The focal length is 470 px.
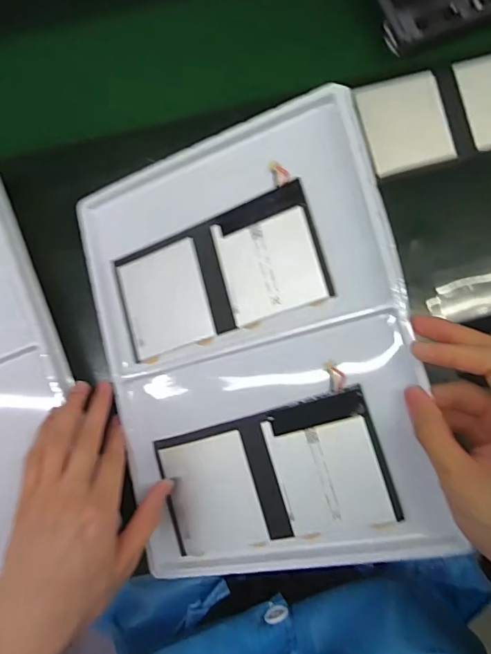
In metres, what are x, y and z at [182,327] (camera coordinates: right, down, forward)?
(-0.051, 0.000, 0.376)

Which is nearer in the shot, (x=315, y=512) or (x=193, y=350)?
(x=315, y=512)

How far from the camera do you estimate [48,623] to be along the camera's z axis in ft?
0.956

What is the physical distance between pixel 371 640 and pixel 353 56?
19.95 inches

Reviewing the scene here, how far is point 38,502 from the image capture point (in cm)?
31.8

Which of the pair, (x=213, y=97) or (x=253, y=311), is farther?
(x=213, y=97)

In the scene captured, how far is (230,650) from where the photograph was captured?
1.135 ft

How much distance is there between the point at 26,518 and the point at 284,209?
282mm

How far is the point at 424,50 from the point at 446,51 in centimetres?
1.9

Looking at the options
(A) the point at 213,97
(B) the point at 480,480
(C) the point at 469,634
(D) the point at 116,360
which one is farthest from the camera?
(A) the point at 213,97

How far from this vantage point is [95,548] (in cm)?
30.7

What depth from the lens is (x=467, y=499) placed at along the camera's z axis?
26.6 cm

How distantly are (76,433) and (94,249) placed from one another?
0.515ft

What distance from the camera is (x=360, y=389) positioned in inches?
12.50

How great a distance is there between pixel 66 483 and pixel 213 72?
1.407 feet

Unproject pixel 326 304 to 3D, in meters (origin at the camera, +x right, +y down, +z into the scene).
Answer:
(0.057, -0.016, 0.331)

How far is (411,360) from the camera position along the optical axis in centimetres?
30.1

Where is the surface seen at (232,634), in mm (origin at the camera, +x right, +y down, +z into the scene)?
(-11, 239, 362)

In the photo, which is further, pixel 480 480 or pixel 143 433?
pixel 143 433

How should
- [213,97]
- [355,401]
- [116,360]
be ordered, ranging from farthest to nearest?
[213,97] → [116,360] → [355,401]

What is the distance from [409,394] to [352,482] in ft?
0.242

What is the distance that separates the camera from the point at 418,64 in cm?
42.7

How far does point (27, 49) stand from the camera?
1.521 ft
